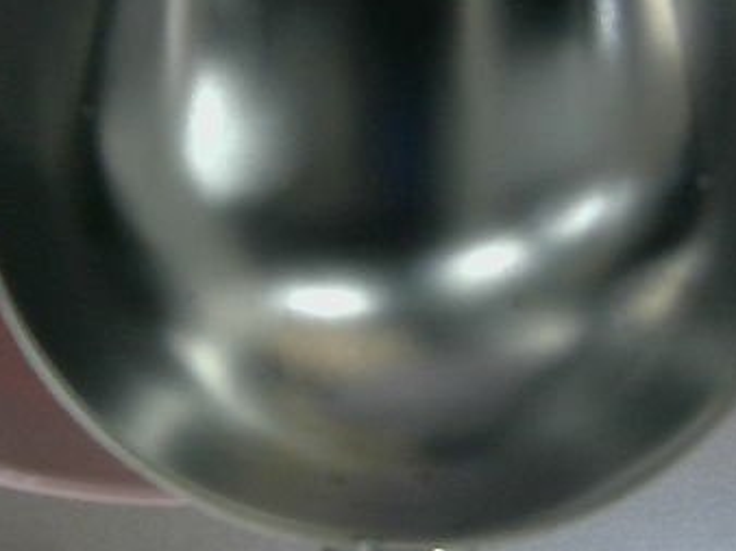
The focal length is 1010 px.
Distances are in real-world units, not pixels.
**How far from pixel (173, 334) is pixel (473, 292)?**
~39 millimeters.

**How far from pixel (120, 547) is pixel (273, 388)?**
~166 millimeters.

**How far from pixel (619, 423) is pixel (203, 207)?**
~58 millimeters.

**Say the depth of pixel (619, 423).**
~125 millimeters.

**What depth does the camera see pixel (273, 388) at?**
~123 millimeters.

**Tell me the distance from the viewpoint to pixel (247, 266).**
~128 millimeters.

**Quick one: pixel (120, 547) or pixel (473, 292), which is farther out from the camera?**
Pixel (120, 547).

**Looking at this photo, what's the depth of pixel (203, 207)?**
~129 millimeters.

